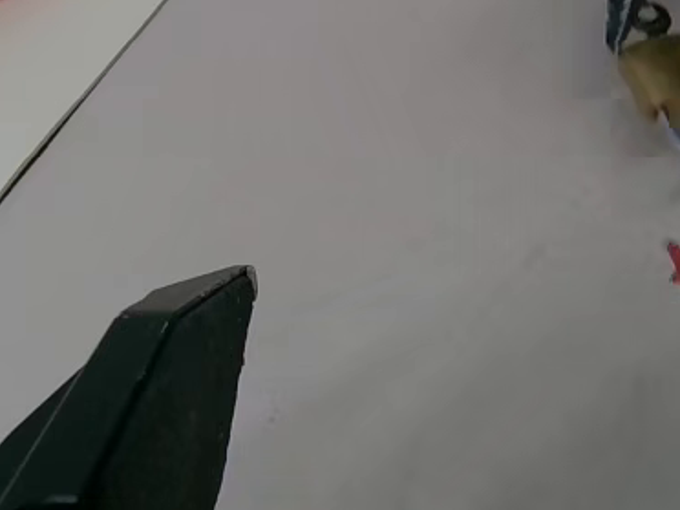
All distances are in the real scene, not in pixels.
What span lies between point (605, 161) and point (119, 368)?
161mm

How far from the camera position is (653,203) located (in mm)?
186

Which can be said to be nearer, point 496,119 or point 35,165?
point 496,119

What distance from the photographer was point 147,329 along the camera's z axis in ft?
0.252

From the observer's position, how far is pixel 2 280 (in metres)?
0.236

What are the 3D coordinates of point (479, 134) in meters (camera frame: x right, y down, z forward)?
(0.042, -0.036, 0.212)

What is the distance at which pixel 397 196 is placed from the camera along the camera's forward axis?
210 mm

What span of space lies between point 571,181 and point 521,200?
15 millimetres

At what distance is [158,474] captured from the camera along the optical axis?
2.83 inches

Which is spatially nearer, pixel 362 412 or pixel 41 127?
pixel 362 412

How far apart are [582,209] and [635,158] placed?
0.073 ft

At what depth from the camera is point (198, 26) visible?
0.915ft

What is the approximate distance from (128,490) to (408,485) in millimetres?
110

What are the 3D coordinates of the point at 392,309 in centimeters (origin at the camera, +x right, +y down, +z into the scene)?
(1.4, 1.5, 19.2)

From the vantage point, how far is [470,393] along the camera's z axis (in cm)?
17.4

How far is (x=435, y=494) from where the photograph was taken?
6.44 inches

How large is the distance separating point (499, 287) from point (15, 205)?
0.540ft

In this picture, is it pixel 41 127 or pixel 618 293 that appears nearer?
pixel 618 293

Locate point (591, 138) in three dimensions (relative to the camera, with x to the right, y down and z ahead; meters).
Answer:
(0.073, -0.034, 0.201)

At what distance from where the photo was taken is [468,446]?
0.547ft
